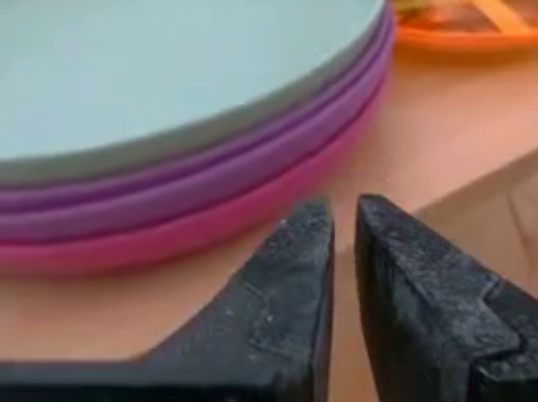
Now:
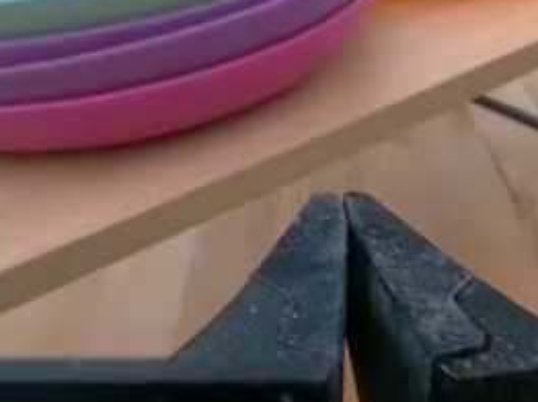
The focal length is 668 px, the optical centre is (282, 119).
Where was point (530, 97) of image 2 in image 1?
out of view
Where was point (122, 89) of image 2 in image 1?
[124, 230]
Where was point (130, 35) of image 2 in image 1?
[132, 184]
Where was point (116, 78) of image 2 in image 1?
[118, 223]
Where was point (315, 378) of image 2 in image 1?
on the gripper
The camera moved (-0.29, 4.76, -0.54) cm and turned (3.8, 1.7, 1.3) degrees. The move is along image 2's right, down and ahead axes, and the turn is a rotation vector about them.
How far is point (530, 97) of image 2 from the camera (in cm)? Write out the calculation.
In image 1: out of view, so can't triangulate
Depth ≈ 49.2 cm
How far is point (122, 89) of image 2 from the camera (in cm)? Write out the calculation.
In image 1: (124, 230)
Lens distortion: small
With the camera's turn undone = (124, 230) rotated by (-3.8, -1.7, -1.3) degrees = (104, 281)
Disparity in y = 281 − 89 = 192 px
Pixels from centre = 281 − 119 = 162 px
Depth = (focal length × move down − pixels from centre × move ahead) / disparity = (668 × 4.76 − 162 × (-0.54)) / 192 = (3179.68 − (-87.48)) / 192 = 3267.16 / 192 = 17.0 cm
